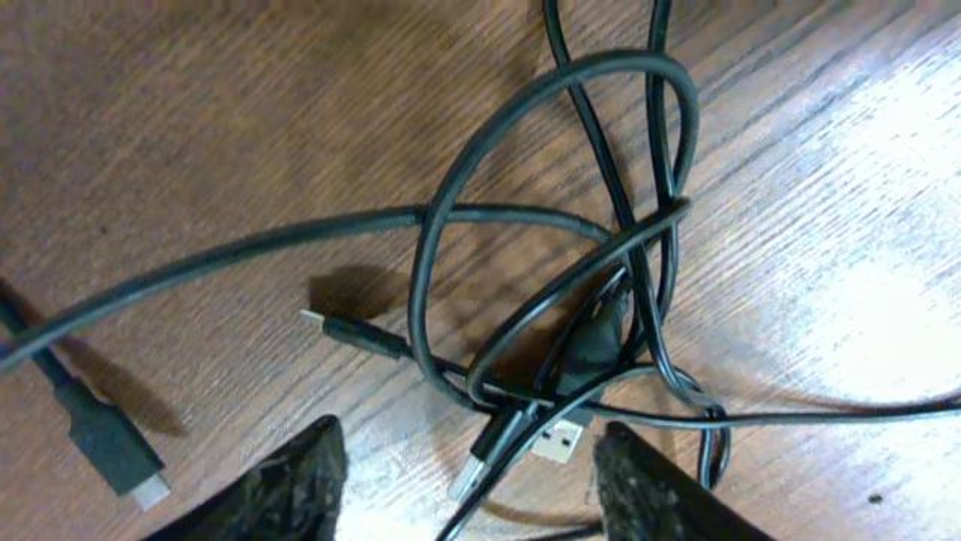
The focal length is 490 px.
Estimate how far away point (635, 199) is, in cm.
13.1
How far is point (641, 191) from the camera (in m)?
0.131
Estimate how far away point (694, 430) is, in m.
0.153
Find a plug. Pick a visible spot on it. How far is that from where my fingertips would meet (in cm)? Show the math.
Where the fingertips would meet: at (476, 444), depth: about 9.5 cm
Plug: at (111, 444), depth: about 13.2 cm
Forward = object depth - fingertip depth = 13.2 - 9.5 = 3.7 cm
Right of the fingertips: about -10.0 cm
Down from the fingertips: about 1.4 cm
Straight-line distance = sqrt(forward^2 + right^2 + down^2) = sqrt(3.7^2 + (-10.0)^2 + 1.4^2) = 10.8 cm
